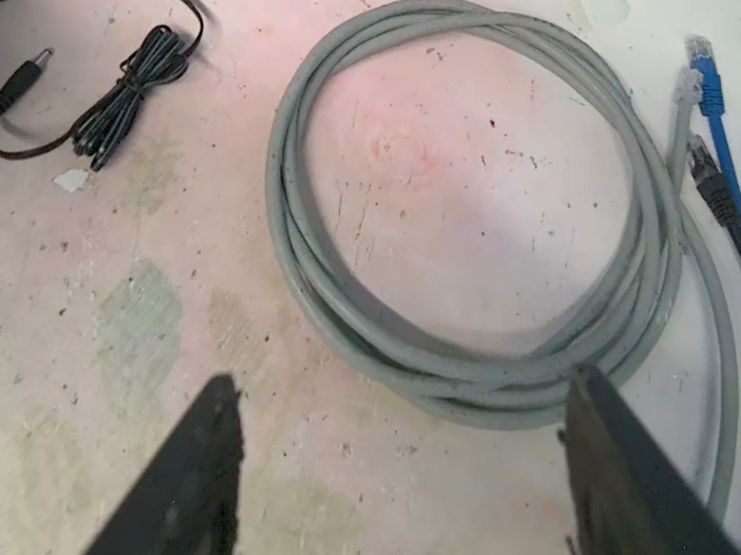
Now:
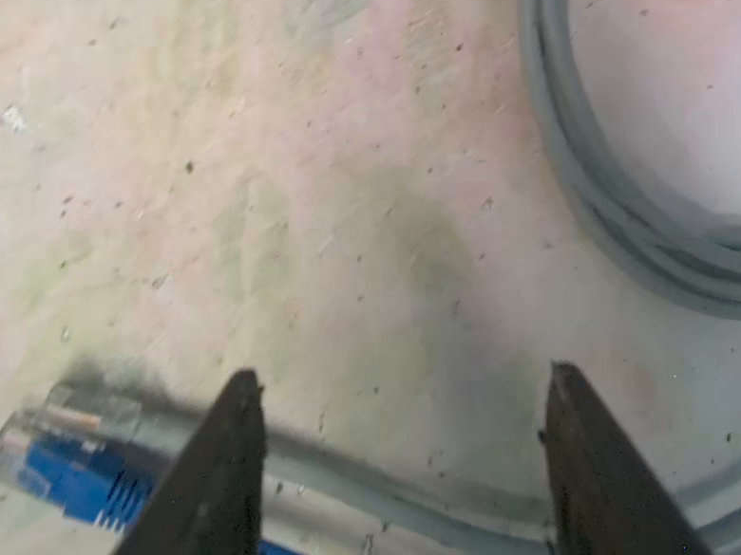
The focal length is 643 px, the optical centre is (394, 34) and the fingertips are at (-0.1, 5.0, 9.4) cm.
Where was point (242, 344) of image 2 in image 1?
out of view
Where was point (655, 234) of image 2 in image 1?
[486, 383]
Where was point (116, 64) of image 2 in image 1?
out of view
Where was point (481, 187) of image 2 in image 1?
[333, 439]
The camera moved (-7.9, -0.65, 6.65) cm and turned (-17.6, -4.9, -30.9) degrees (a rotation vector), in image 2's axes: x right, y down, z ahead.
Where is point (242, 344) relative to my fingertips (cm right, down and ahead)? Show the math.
In image 1: out of view, so can't triangulate
Depth by eye: about 17.9 cm
Right of the camera: about -4.3 cm
Down from the camera: about 8.1 cm
From the fingertips = (right, down, depth) - fingertips = (-4.3, 8.1, 17.9) - (-0.1, 5.0, 9.4) = (-4.2, 3.1, 8.5) cm
Between the fingers? no
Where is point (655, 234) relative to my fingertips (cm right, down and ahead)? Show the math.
In image 1: (486, 383)
Lens distortion: small
With the camera's turn undone = (486, 383) rotated by (17.6, 4.9, 30.9) degrees = (403, 178)
Disparity in x = 403 - 655 = -252 px
Pixels from centre = 403 - 394 = 9 px
Depth = (focal length * move right - pixels from centre * move ahead) / disparity = (643 * (-7.9) - 9 * 6.65) / (-252) = (-5079.7 - 59.85) / (-252) = -5139.55 / (-252) = 20.4 cm
Right of the camera: about 8.3 cm
Down from the camera: about 5.9 cm
From the fingertips = (right, down, depth) - fingertips = (8.3, 5.9, 20.4) - (-0.1, 5.0, 9.4) = (8.4, 0.9, 11.0) cm
Between the fingers? no
